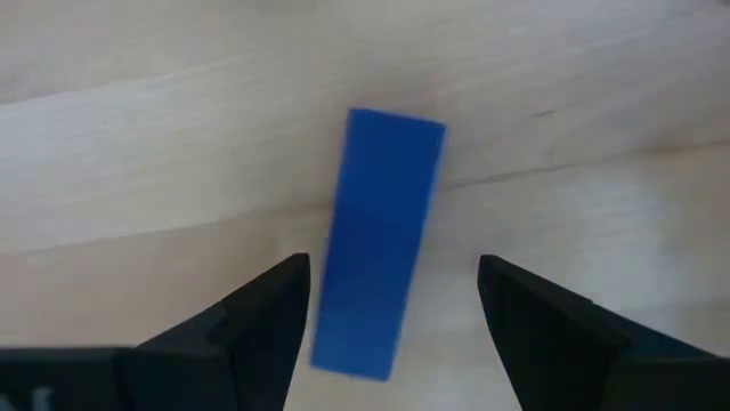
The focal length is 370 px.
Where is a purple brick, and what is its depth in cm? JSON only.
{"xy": [380, 239], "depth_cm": 10.3}
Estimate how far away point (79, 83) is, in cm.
11.8
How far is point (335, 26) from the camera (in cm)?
10.9
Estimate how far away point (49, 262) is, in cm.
13.0
